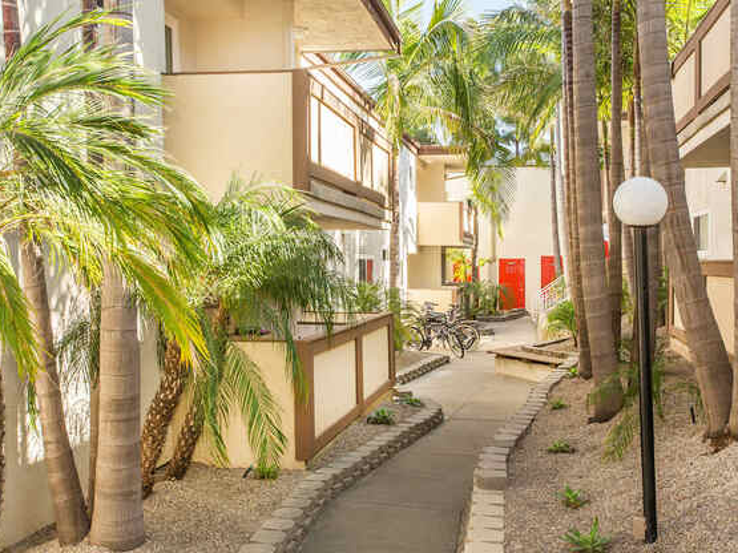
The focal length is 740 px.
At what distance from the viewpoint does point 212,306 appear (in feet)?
27.8

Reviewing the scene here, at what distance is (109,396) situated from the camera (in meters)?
5.94

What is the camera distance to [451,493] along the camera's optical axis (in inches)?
320

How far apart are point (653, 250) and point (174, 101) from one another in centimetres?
760

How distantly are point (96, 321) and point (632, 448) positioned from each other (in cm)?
530

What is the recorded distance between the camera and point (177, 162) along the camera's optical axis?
9.18 m

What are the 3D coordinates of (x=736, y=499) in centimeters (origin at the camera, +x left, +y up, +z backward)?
(-259, -157, -519)

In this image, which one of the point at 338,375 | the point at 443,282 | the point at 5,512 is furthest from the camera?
the point at 443,282

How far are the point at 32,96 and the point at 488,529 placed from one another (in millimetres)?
4514

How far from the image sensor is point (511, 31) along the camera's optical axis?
1751 centimetres

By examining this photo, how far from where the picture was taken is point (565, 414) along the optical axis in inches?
399

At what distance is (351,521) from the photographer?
7205mm

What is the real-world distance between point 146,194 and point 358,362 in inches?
264

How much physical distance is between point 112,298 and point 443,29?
12713 mm

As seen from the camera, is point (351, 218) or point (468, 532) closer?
point (468, 532)

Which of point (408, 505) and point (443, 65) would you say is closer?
point (408, 505)

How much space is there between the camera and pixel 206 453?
28.3ft

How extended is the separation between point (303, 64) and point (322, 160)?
4.54m

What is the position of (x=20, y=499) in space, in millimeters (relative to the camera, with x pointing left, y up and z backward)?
(2997, -1917, -6471)

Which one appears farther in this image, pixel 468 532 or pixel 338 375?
pixel 338 375

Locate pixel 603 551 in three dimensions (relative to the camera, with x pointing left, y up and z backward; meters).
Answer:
(-1.65, -1.93, -5.20)

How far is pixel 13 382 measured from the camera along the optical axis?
6338 millimetres

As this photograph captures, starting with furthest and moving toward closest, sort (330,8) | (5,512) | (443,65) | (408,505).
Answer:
(443,65)
(330,8)
(408,505)
(5,512)
